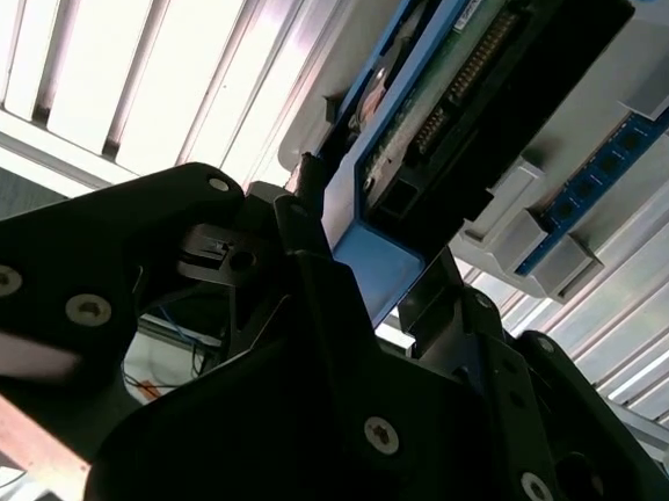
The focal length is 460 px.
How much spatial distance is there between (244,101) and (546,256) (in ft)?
0.686

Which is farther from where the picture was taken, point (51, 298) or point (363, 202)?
point (363, 202)

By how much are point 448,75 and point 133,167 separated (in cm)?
22.1

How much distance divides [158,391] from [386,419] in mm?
1467

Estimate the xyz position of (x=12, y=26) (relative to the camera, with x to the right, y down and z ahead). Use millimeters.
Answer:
(-163, -113, 227)

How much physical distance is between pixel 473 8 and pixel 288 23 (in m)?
0.144

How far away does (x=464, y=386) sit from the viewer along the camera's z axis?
88 mm

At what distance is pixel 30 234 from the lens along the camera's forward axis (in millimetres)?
72

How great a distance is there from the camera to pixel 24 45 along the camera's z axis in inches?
9.16

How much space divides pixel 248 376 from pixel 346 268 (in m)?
0.033

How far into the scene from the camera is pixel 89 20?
0.743ft

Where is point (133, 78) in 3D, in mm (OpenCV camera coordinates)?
(-107, -92, 242)

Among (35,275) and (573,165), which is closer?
(35,275)

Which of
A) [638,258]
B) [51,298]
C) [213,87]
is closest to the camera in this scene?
[51,298]

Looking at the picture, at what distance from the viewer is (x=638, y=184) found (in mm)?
270

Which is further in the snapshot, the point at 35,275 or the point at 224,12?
the point at 224,12

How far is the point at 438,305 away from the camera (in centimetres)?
12.1

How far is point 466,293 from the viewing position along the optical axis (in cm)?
11.9

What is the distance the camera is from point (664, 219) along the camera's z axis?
0.948 feet

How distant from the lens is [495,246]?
28.9 cm

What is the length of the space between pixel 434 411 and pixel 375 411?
1.7 centimetres

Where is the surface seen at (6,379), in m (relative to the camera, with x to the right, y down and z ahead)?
(-0.044, 0.017, 0.061)

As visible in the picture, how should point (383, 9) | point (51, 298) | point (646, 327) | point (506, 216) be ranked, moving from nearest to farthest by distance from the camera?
point (51, 298)
point (383, 9)
point (506, 216)
point (646, 327)
